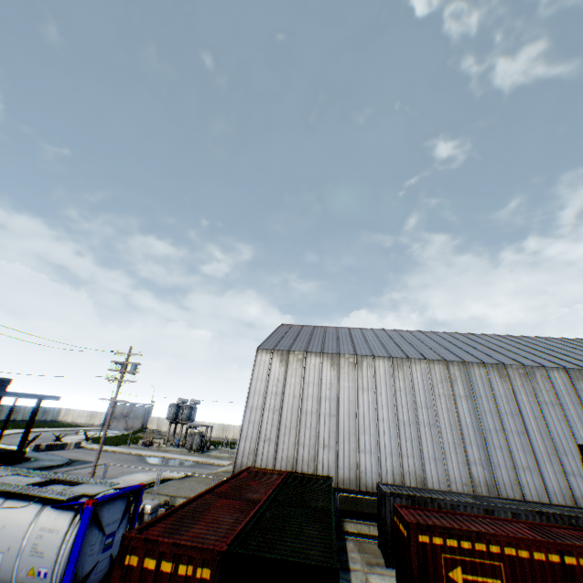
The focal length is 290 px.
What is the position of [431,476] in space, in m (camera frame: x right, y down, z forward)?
(9.30, 12.36, 19.37)

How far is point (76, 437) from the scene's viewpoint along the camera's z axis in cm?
4850

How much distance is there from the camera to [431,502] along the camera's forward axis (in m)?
14.4

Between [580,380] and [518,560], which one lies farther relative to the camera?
[580,380]

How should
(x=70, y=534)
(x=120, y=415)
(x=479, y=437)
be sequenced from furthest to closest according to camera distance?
(x=120, y=415) → (x=479, y=437) → (x=70, y=534)

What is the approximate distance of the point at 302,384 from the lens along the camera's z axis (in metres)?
23.8

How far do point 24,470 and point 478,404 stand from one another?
1057 inches

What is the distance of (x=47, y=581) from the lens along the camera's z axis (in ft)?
27.9

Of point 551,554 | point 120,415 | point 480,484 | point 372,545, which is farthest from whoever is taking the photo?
point 120,415

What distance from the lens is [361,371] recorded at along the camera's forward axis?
79.1 feet

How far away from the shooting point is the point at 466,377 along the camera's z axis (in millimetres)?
23037

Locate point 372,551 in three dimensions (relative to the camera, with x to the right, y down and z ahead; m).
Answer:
(4.24, 13.57, 15.14)

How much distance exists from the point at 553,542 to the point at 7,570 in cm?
1718

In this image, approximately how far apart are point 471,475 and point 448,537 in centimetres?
1185

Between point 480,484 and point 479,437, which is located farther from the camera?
point 479,437

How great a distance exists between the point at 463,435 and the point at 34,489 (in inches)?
936

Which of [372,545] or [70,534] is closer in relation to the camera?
[70,534]

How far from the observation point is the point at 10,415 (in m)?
28.6

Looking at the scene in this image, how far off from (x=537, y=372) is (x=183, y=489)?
2836 centimetres

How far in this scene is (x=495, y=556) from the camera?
9681 millimetres

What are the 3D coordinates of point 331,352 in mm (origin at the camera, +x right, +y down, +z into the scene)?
(3515, 5445, 25440)

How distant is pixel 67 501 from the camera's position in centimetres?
973

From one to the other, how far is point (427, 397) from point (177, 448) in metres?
41.4
